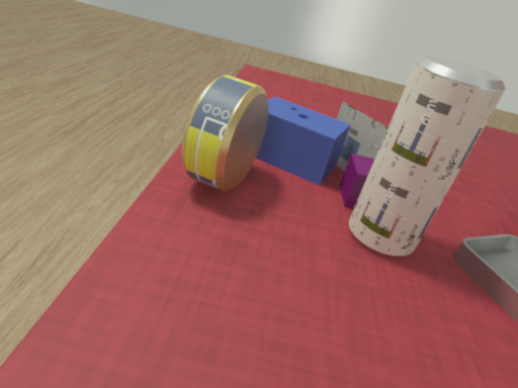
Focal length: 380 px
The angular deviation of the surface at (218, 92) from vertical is 62 deg.
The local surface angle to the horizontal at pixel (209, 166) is 79 deg.
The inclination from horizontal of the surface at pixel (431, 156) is 90 deg.
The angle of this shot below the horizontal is 32 deg.
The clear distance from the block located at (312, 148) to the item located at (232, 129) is 2 centimetres.
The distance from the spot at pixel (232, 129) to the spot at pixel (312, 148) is 10 centimetres.
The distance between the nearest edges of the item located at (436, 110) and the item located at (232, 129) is 9 centimetres.
